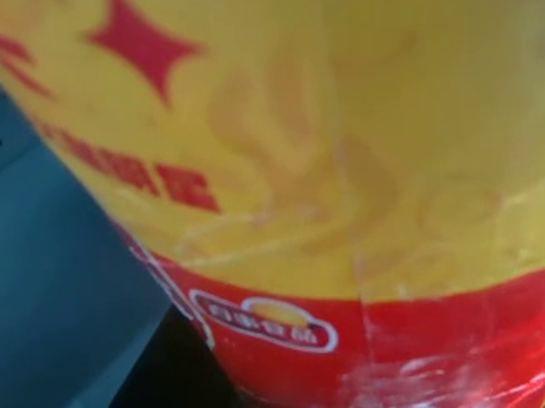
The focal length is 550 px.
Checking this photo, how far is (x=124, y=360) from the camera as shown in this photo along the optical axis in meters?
0.285

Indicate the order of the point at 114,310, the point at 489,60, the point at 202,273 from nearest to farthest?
the point at 489,60 → the point at 202,273 → the point at 114,310

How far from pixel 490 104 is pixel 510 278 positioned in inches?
0.78

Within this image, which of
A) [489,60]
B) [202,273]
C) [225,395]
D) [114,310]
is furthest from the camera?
[114,310]

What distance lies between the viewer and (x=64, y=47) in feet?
0.128

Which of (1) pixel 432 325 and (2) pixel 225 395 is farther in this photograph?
(2) pixel 225 395

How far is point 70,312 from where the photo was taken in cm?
30.1

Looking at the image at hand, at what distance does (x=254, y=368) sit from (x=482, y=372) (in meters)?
0.028

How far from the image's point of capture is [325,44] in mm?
33

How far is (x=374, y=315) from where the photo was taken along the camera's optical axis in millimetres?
51

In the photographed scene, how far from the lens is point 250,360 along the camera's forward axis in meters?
0.067

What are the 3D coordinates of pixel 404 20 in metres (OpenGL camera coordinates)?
(0.008, 0.011, -0.032)

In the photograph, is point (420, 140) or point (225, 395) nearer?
point (420, 140)

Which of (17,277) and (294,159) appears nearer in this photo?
(294,159)

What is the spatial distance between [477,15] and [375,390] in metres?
0.046

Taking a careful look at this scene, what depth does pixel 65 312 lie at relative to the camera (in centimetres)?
30.1

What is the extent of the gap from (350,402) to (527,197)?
38 millimetres

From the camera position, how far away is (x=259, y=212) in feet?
0.145

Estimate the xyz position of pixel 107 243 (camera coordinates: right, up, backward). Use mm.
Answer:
(-93, -23, -327)

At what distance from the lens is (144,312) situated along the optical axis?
0.991ft

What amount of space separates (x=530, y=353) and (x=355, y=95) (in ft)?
0.140

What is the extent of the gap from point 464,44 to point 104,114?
0.026m

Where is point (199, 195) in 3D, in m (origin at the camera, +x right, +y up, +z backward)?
(-0.006, 0.001, -0.045)
